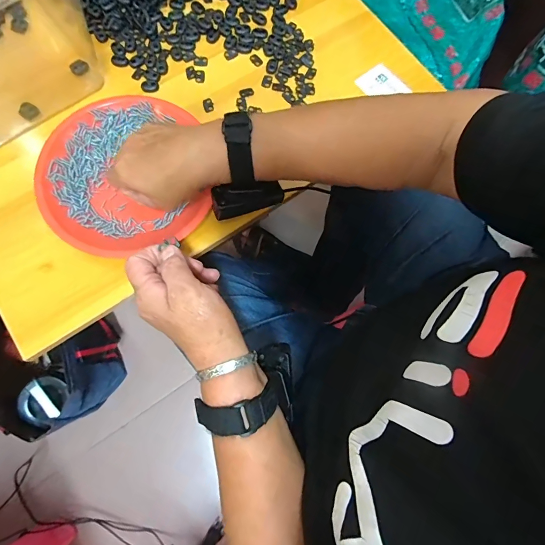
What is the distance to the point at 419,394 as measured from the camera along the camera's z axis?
231 millimetres

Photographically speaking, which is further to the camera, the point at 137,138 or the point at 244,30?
the point at 244,30

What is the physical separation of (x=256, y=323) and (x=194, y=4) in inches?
17.18

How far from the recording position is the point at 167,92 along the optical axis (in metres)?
0.431

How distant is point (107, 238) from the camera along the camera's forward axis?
1.200ft

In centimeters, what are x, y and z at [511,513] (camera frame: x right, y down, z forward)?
(10.4, 10.5, 16.0)

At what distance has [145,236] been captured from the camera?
14.84 inches

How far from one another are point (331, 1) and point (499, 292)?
47.7 cm

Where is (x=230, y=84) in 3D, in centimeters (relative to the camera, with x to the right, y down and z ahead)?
(-5.5, -24.0, 44.2)

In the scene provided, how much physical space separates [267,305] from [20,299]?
0.943 feet

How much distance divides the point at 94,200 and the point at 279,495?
347mm

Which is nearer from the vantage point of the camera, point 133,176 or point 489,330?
point 489,330

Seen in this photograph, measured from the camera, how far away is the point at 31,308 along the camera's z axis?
34.6 centimetres

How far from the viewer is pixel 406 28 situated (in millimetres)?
790

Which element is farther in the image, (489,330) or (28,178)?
(28,178)

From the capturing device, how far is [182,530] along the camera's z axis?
0.744 m

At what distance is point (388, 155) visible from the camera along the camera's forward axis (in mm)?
297

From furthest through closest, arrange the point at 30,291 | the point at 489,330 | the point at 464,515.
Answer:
the point at 30,291 > the point at 489,330 > the point at 464,515

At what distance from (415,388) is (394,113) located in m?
0.208

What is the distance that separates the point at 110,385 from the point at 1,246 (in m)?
0.484

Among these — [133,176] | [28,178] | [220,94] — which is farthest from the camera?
[220,94]

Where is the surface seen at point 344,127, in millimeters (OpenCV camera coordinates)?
(58, -118, 289)

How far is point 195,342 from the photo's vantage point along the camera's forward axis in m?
0.268
